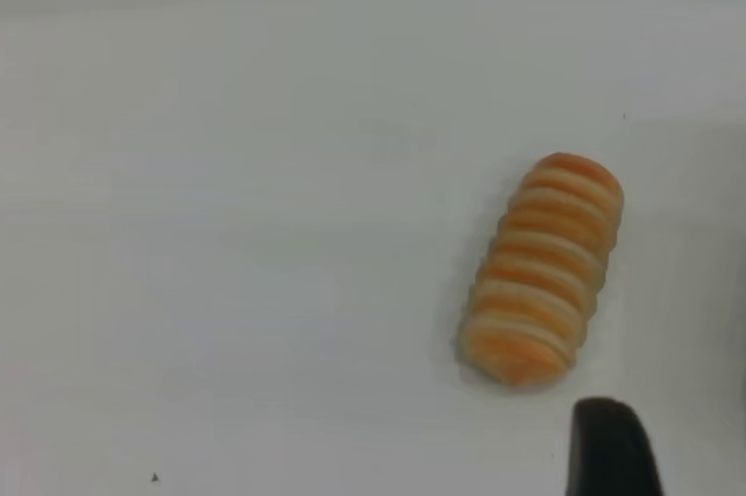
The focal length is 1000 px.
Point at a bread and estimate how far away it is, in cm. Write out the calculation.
Position in the image: (541, 278)
Opposite edges: (489, 250), (600, 289)
Size in the image = sqrt((600 - 489)**2 + (289 - 250)**2) = 118 px
True size ~ 6.2 cm
Depth = focal length * true size / size in the image = 1000 * 6.2 / 118 = 52.5 cm
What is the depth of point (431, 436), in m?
0.502
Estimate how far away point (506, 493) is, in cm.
49.0
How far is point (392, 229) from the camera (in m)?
0.572
